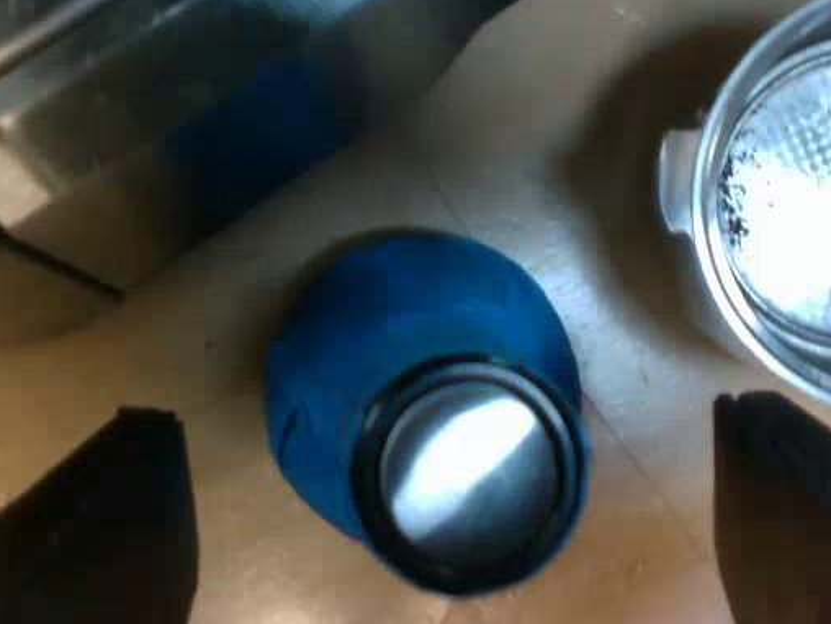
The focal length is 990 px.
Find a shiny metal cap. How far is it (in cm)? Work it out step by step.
Location: (467, 480)
Edges: (431, 368), (503, 584)
Span in pixels = √((503 − 431)² + (584 − 368)²) = 228 px
Actual span ≈ 2.3 cm
Distance from the camera = focal length × actual span ÷ span in pixels = 990 × 2.3 ÷ 228 = 10.0 cm
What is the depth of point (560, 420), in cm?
10.0
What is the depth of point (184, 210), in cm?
13.5
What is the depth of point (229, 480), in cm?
16.6
